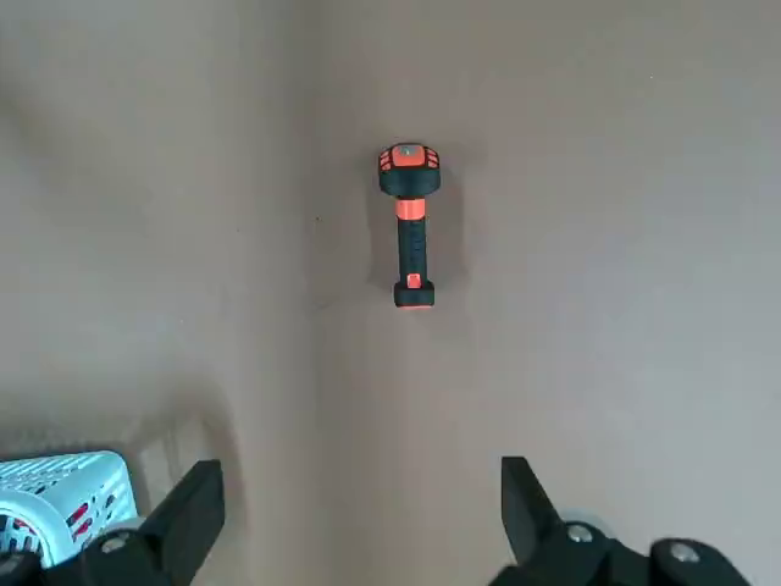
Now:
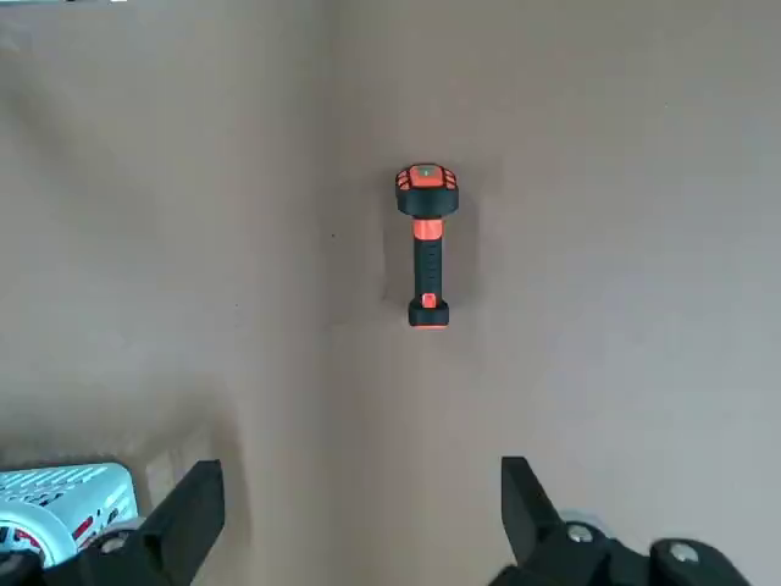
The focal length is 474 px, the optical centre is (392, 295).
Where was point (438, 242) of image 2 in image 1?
[422, 222]
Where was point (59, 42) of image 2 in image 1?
[31, 27]
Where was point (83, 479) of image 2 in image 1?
[78, 466]
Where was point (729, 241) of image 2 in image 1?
[714, 213]
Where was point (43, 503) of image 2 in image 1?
[39, 491]
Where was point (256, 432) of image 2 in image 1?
[248, 417]
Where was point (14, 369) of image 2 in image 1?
[4, 361]
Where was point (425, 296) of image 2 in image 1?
[410, 276]
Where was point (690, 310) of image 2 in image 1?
[676, 284]
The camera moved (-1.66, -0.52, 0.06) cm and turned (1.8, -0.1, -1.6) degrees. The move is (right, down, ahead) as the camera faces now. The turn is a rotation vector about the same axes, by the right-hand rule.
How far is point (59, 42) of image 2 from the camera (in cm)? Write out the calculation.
Same point in image 1: (31, 27)
Lens distortion: small
Corrected for the turn = (31, 27) rotated by (-1.8, 0.1, 1.6) degrees = (46, 37)
Parallax in x = 46 − 59 = -13 px
Pixels from centre = 46 − 392 = -346 px
Depth = (focal length × move right − pixels from centre × move ahead) ÷ parallax = (474 × (-1.66) − (-346) × 0.06) ÷ (-13) = (-786.84 − (-20.76)) ÷ (-13) = -766.08 ÷ (-13) = 58.9 cm
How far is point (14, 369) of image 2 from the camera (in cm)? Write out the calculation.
Same point in image 1: (4, 361)
Lens distortion: small
Corrected for the turn = (4, 361) rotated by (-1.8, 0.1, 1.6) degrees = (2, 365)
Parallax in x = 2 − 14 = -12 px
Pixels from centre = 2 − 392 = -390 px
Depth = (focal length × move right − pixels from centre × move ahead) ÷ parallax = (474 × (-1.66) − (-390) × 0.06) ÷ (-12) = (-786.84 − (-23.4)) ÷ (-12) = -763.44 ÷ (-12) = 63.6 cm
